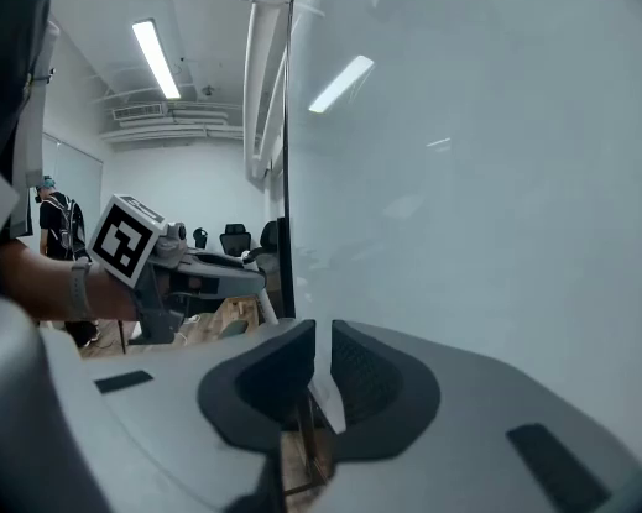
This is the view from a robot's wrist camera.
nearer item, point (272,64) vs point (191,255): point (191,255)
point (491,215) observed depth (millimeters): 54
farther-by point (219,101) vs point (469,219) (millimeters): 1948
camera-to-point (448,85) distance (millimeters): 52
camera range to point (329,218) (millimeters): 175
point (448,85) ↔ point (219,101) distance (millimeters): 3317
